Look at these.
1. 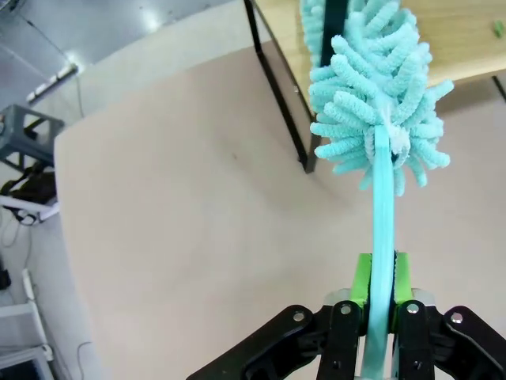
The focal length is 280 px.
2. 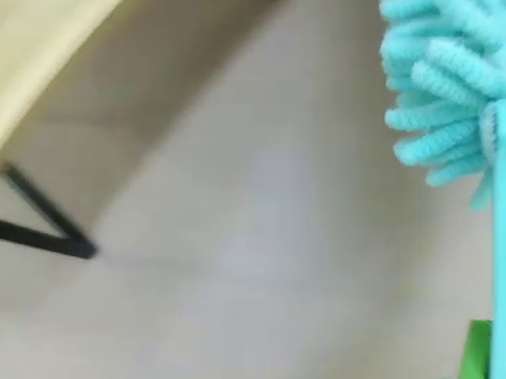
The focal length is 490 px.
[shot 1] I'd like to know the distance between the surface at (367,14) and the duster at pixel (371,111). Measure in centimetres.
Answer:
8.0
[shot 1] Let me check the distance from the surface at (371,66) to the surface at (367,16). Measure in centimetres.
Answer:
4.5
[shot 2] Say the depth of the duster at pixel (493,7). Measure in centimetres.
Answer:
14.3
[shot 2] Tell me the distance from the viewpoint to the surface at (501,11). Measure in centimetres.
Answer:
14.3
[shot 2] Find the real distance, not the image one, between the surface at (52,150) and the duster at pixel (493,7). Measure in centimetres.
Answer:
28.8
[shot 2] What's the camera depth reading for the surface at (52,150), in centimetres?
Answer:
32.7
